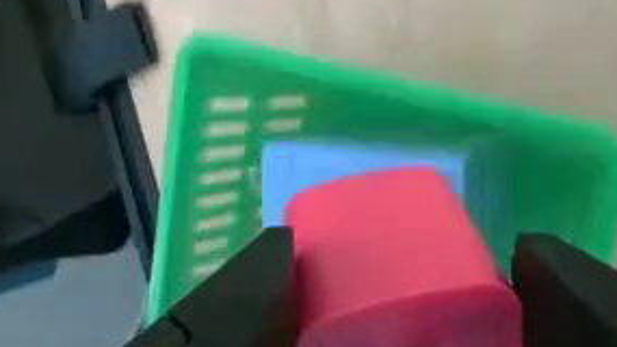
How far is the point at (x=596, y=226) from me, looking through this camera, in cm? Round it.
14 cm.
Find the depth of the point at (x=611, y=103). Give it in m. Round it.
0.19 m.
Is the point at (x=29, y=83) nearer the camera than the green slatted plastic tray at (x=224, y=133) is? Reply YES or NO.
NO.
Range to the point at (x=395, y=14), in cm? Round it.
21 cm.
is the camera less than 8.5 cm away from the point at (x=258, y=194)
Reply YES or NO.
NO.
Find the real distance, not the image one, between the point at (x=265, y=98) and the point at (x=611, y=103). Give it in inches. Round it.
4 in.
